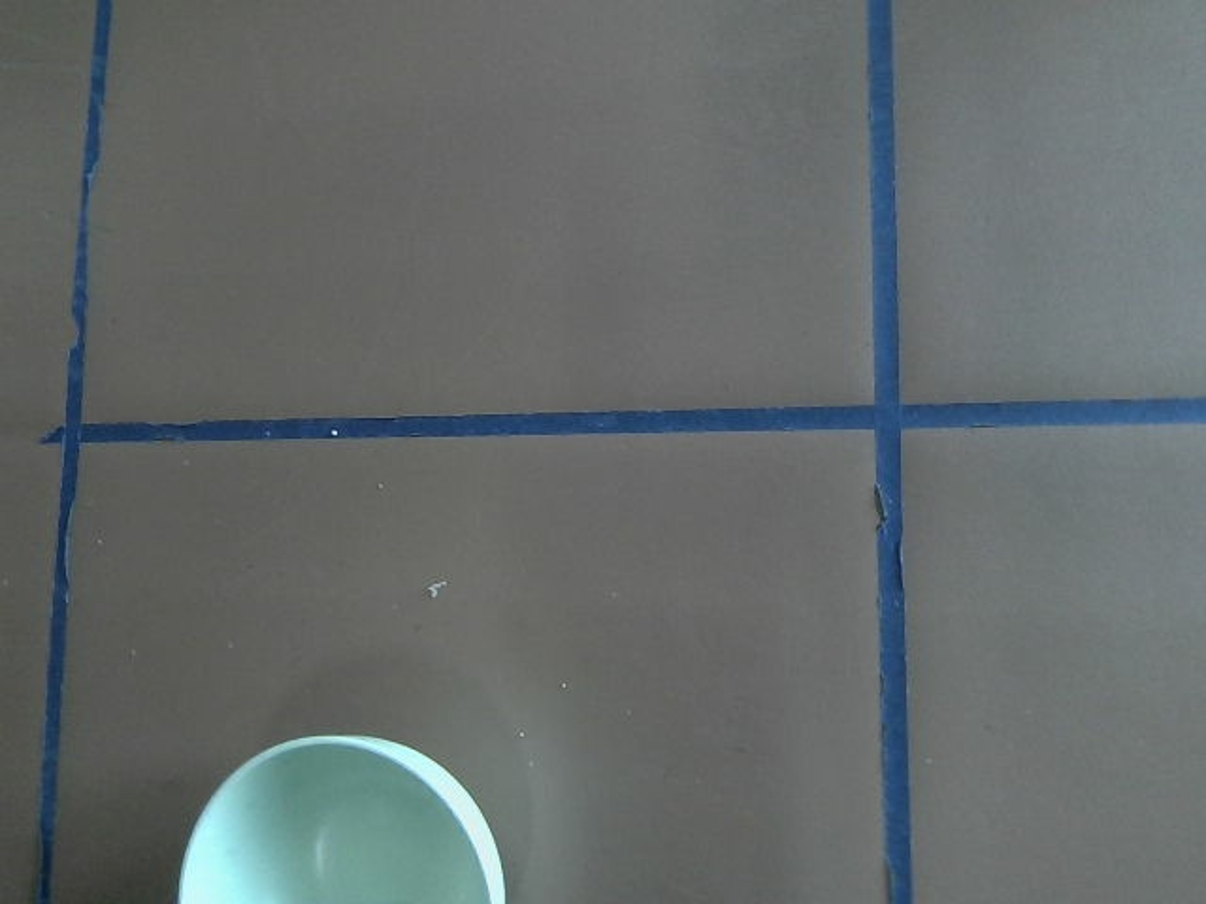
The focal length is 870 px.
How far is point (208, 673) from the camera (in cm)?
42.4
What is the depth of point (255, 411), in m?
0.430
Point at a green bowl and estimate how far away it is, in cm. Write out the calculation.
Position in the image: (325, 820)
Edge pixels: (198, 820), (483, 820)
Apparent size = 483 - 198 = 285 px
Real size ≈ 12.0 cm
Depth = focal length * real size / apparent size = 870 * 12.0 / 285 = 36.6 cm
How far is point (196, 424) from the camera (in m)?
0.436
